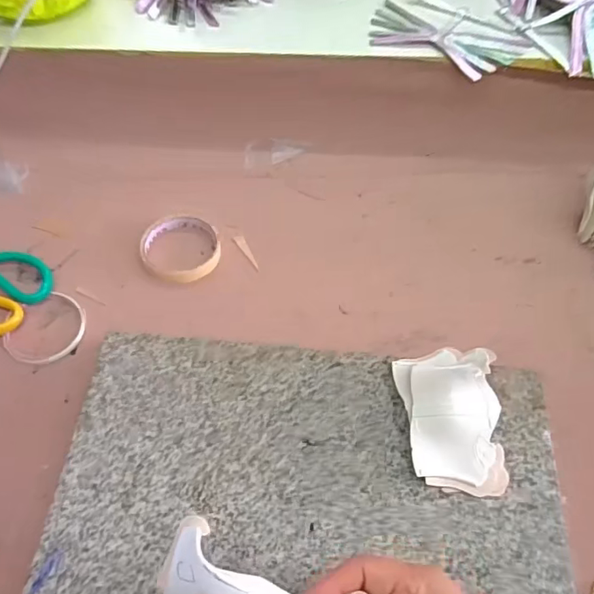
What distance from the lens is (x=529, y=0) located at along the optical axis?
0.712 meters

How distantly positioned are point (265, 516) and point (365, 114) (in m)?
0.497

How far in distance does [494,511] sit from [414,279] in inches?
9.58

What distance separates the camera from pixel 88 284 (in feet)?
1.792

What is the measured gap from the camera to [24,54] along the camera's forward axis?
2.105 feet

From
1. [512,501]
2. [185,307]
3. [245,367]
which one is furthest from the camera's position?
[185,307]

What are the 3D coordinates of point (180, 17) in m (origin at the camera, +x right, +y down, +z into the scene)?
(-0.145, -0.325, 0.690)

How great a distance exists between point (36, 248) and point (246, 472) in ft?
1.191

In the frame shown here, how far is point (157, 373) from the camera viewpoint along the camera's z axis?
1.496ft

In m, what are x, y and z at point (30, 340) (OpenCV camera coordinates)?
(-0.267, 0.047, 0.498)

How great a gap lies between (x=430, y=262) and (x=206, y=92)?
0.348 m

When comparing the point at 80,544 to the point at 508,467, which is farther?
the point at 508,467

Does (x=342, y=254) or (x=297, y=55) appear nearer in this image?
(x=342, y=254)

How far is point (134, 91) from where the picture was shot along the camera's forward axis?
675 millimetres

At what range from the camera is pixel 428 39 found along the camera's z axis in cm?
67.4

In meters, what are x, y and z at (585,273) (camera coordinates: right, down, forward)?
(0.300, -0.016, 0.582)

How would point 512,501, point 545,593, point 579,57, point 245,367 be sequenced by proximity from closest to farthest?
1. point 545,593
2. point 512,501
3. point 245,367
4. point 579,57

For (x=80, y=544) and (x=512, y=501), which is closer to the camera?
(x=80, y=544)

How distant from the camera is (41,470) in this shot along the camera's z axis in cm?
41.0

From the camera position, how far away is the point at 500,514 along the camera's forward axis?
38.6 cm

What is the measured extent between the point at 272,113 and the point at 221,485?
18.75 inches

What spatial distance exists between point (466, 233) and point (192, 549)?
466mm

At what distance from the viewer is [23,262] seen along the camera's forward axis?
56.3cm
